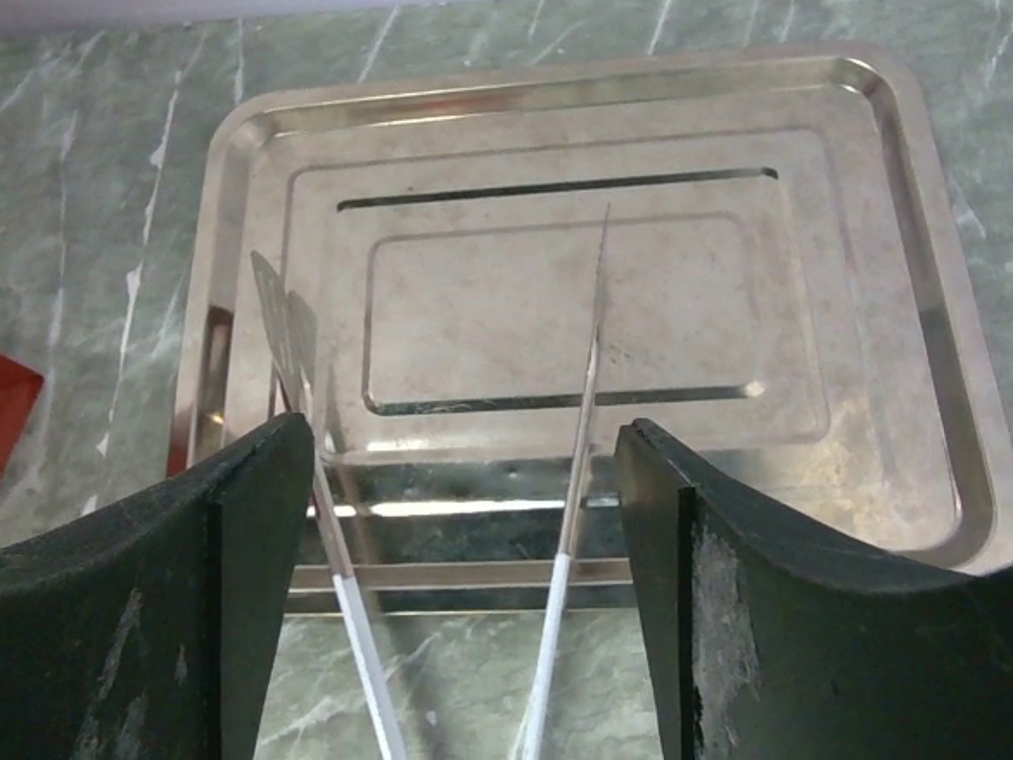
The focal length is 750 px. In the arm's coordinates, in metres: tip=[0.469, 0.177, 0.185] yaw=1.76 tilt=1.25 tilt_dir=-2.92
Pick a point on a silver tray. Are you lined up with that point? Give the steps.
Silver tray: pixel (420, 194)
Going straight down, the gripper lands at: (532, 541)
Gap right in the picture: about -0.051 m
Gap up in the picture: about 0.168 m
Picture right, in the arm's axes = (cos(yaw), sin(yaw)) = (cos(1.76), sin(1.76)) = (-0.188, 0.982)
Picture up, in the arm's axes = (-sin(yaw), cos(yaw)) = (-0.982, -0.188)
Move = gap right * picture right + gap up * picture up = -0.051 * (-0.188, 0.982) + 0.168 * (-0.982, -0.188) = (-0.155, -0.082) m
New position = tip + move = (0.469, 0.177) + (-0.155, -0.082) = (0.314, 0.095) m
Distance to move = sqrt((-0.155)^2 + (-0.082)^2) = 0.175 m
Lined up (within 0.02 m)? 0.175 >= 0.02, so no
